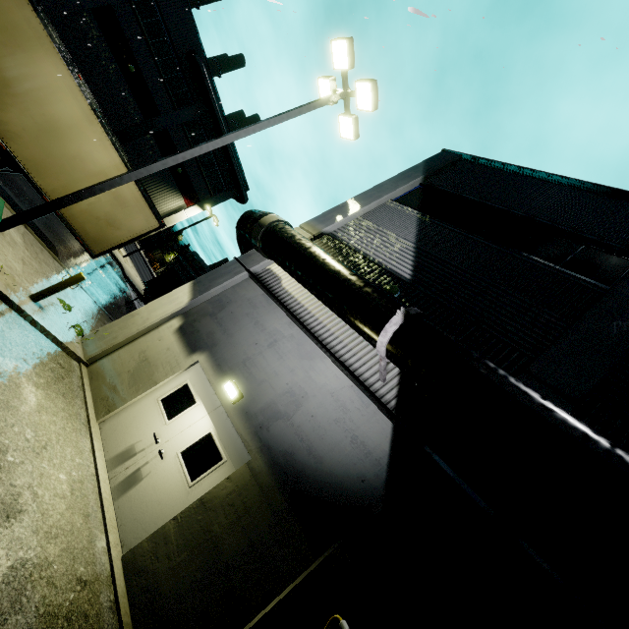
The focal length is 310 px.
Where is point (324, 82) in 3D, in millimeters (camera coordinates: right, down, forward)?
(312, -7038, 9523)

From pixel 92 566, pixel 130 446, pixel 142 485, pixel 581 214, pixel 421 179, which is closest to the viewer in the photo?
pixel 92 566

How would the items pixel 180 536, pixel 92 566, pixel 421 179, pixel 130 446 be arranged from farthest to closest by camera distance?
pixel 421 179 > pixel 130 446 > pixel 180 536 > pixel 92 566

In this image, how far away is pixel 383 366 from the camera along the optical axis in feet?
20.0

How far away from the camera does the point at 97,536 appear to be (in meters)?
5.07

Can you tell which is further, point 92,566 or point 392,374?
point 392,374

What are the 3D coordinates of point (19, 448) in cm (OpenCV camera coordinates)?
(-434, 197, 462)

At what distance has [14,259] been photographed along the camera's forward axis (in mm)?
7840

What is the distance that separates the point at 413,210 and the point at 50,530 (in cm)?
1160

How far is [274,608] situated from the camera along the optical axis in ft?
14.0

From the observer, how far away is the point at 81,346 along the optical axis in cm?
852

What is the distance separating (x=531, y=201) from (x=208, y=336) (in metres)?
10.7

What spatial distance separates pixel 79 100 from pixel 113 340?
7.11m

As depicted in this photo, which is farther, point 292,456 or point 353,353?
point 353,353

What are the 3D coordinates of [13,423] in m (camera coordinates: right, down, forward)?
(-4.61, 1.66, 4.81)

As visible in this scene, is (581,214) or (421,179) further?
(421,179)

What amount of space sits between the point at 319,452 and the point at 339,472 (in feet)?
1.62

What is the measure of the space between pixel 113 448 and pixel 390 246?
8.78 metres

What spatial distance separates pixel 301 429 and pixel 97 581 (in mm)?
3645

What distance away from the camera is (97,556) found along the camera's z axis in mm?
4805

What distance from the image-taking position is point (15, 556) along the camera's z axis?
3621 mm

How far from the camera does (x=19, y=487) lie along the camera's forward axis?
4.22 m

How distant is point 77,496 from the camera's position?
5160 mm
